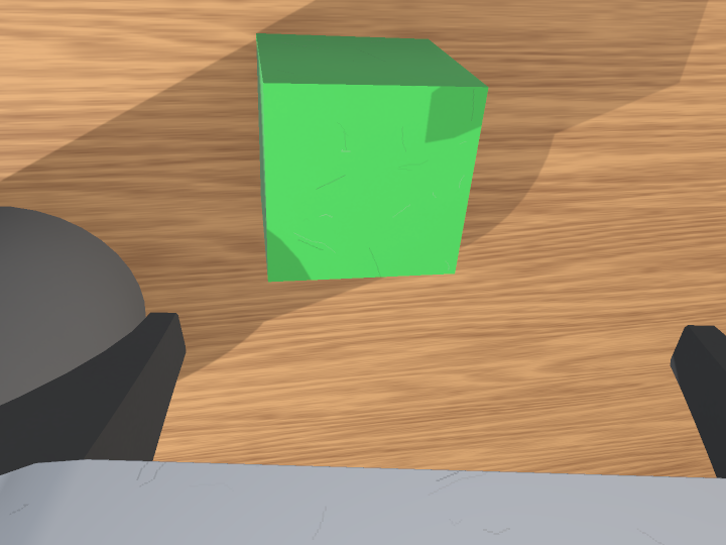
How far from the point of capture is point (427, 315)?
233mm

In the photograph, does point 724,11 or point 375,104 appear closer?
point 375,104

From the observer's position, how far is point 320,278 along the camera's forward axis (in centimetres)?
15.3

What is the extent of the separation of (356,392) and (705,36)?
0.592 feet

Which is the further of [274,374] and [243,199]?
[274,374]

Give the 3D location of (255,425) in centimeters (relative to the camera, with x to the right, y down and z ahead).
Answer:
(-4.6, 6.5, 24.9)

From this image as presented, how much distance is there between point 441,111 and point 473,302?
0.373ft

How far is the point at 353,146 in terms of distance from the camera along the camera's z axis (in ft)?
0.443

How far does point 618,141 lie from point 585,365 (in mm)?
108

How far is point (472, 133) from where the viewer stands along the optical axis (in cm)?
13.9

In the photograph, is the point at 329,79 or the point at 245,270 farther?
the point at 245,270

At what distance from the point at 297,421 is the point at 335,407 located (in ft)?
0.057

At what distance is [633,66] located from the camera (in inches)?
7.53

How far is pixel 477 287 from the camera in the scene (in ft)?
0.754

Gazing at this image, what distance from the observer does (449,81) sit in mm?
135

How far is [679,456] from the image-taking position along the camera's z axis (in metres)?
0.320

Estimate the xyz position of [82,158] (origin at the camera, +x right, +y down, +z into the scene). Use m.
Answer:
(-0.084, -0.034, 0.176)

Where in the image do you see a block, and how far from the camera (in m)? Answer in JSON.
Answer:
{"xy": [364, 155], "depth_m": 0.137}
